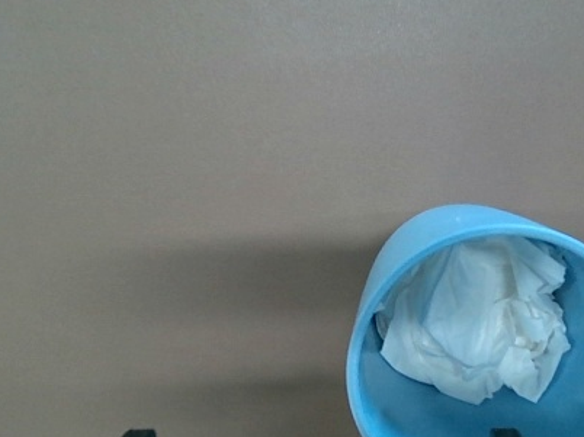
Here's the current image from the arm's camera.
> Distance of the point at (420, 362) from the lens (cm)? Leave out the unit.
19.0
> i need the depth for the point at (331, 325)
Measure in cm. Leave out the unit.
24.9
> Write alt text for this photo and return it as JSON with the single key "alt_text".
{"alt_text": "A light blue round container with crumpled white tissue inside, on a plain grey-brown surface."}
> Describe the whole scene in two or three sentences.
A light blue, round-rimmed container holding a crumpled white tissue or paper sits at the lower right, partly cut off by the frame. The rest of the view is a plain grey-brown surface with soft, blurry shadows to the left of the container. Small dark tips show at the bottom edge of the photo.
> Okay, the crumpled white paper wad at (480, 317) versus the point at (446, 188): which one's closer to the camera?
crumpled white paper wad at (480, 317)
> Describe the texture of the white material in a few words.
Crumpled, with soft folds and creases
